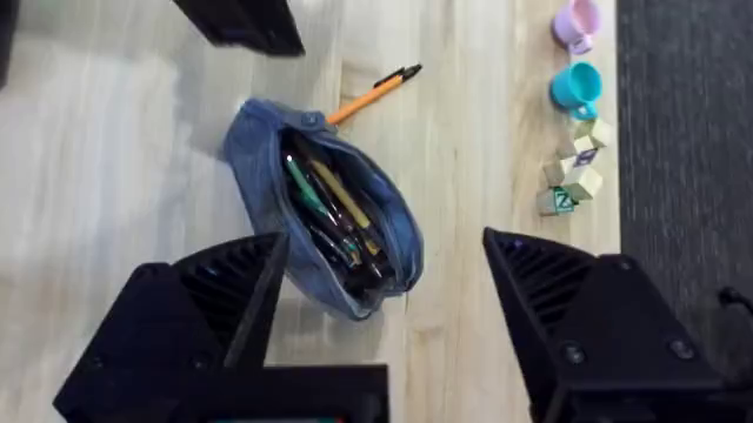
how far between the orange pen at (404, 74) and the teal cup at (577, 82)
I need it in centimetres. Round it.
25 centimetres
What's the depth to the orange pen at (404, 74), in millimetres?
488 millimetres
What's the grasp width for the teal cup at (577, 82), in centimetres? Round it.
6 centimetres
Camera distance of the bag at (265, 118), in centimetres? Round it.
37 centimetres
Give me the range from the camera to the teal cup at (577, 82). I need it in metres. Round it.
0.57 metres
